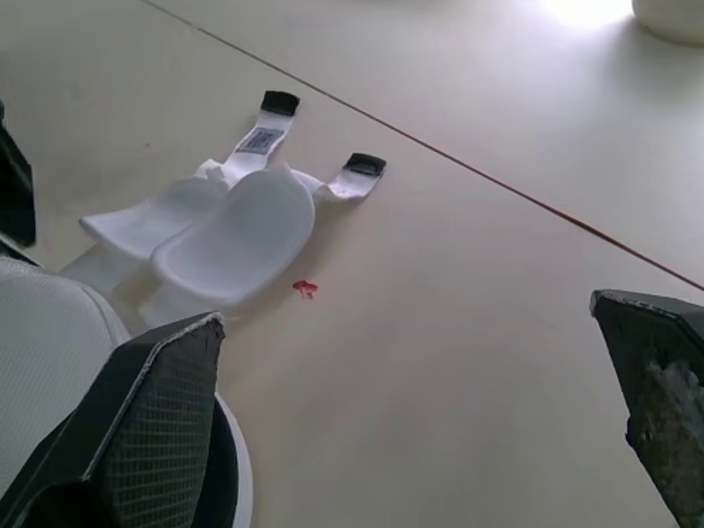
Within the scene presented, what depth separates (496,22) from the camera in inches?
18.48

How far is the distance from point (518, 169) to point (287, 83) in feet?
0.598

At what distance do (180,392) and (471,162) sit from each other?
0.293 m

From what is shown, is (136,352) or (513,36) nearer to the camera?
(136,352)

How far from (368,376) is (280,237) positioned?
87mm

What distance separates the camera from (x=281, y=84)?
411 millimetres

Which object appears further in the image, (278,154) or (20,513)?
(278,154)

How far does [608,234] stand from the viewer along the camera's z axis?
29.8cm

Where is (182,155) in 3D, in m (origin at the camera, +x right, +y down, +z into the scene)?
(-0.108, -0.069, 0.357)

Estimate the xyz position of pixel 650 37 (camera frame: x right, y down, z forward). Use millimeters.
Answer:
(247, -187, 447)

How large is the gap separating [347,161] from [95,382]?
0.941 ft

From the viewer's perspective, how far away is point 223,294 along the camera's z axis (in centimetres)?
26.1

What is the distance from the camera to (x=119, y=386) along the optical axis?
0.070 metres

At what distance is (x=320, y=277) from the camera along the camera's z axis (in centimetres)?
28.3

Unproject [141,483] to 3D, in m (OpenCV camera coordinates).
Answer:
(-0.026, 0.027, 0.067)

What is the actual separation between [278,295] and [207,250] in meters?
0.041

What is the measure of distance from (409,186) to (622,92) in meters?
0.194

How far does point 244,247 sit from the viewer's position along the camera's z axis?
27.8 cm

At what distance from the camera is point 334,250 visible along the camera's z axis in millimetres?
294

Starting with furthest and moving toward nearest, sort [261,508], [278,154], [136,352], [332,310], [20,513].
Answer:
[278,154] → [332,310] → [261,508] → [136,352] → [20,513]

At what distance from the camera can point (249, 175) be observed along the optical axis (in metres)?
0.300

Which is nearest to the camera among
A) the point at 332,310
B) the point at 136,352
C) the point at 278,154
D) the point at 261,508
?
the point at 136,352

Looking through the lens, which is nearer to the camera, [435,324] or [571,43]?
[435,324]
